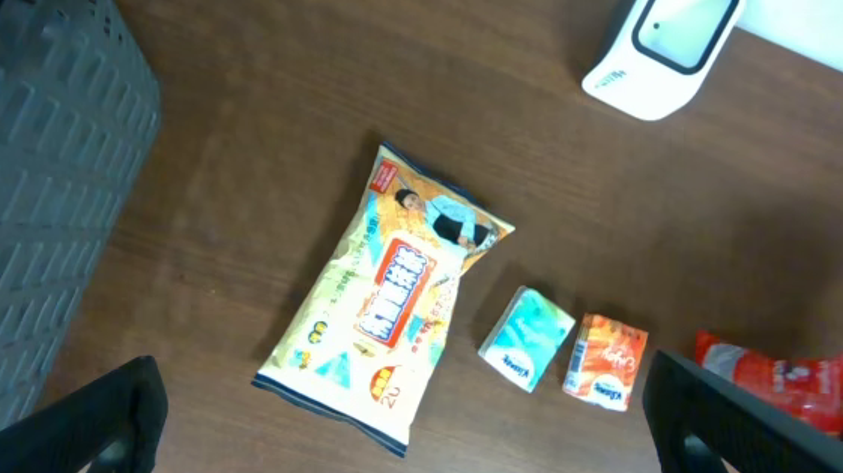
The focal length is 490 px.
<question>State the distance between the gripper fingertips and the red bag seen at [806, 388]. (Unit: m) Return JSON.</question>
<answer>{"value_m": 0.442}</answer>
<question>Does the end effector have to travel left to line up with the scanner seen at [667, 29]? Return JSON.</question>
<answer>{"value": false}</answer>
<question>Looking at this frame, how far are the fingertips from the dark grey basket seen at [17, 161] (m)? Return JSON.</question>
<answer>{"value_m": 0.228}</answer>
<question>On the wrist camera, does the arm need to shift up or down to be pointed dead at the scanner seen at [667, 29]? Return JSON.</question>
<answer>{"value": "up"}</answer>
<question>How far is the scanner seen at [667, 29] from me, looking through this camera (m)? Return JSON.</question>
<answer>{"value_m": 0.426}</answer>
